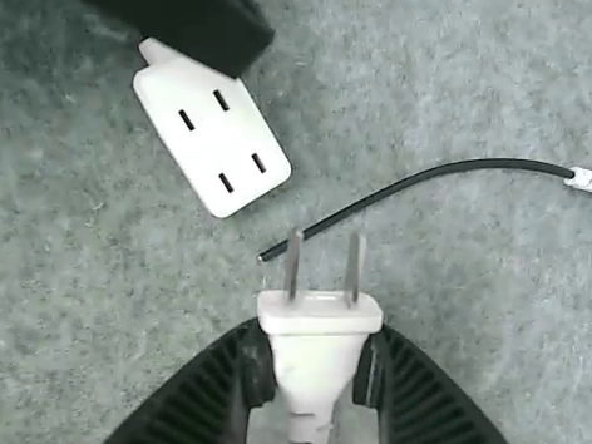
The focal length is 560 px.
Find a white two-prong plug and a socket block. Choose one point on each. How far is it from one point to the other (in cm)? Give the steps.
White two-prong plug: at (317, 325), depth ~ 11.9 cm
Socket block: at (213, 141), depth ~ 17.2 cm
Offset in the image plane ~ 6.0 cm
Depth offset = 17.2 - 11.9 = 5.3 cm
Distance = sqrt(offset in the image plane**2 + depth offset**2) = sqrt(6.0**2 + 5.3**2) = 8.0 cm
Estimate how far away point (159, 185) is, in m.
0.19
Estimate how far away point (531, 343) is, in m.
0.25
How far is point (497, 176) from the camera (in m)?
0.23
